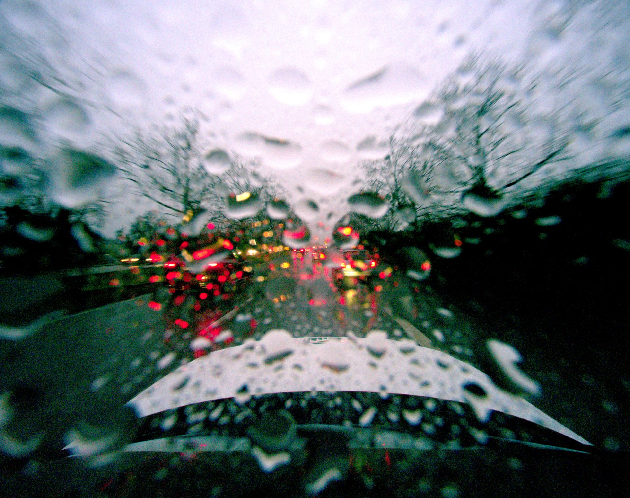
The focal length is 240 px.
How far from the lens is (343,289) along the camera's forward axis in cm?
923

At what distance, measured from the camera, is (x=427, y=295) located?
7.26m

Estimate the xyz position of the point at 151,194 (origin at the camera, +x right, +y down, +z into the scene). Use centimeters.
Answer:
(-1175, -366, 1648)

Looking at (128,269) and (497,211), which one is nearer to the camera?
(497,211)

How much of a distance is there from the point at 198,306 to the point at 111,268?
44.9 ft

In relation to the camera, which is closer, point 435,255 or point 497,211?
point 497,211

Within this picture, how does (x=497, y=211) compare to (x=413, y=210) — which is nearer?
(x=497, y=211)

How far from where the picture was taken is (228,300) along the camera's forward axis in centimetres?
682

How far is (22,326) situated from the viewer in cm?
479

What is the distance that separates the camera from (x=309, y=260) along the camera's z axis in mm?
24936

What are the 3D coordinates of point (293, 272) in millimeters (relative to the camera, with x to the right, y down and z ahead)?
(-5464, 5282, 50644)

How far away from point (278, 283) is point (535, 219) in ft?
39.9

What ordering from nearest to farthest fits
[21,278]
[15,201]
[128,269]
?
[21,278] < [128,269] < [15,201]

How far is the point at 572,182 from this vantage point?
858cm

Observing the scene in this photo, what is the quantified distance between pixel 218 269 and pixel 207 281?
0.45m

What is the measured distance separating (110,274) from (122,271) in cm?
115

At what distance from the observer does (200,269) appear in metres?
6.74

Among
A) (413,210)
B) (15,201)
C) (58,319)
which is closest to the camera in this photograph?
(58,319)

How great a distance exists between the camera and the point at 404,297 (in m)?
6.93

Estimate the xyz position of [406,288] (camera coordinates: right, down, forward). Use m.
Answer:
(3.29, 1.49, 8.86)

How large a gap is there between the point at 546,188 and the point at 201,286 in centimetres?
1472

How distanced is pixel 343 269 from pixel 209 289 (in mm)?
4914

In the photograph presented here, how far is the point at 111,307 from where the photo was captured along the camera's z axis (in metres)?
6.50
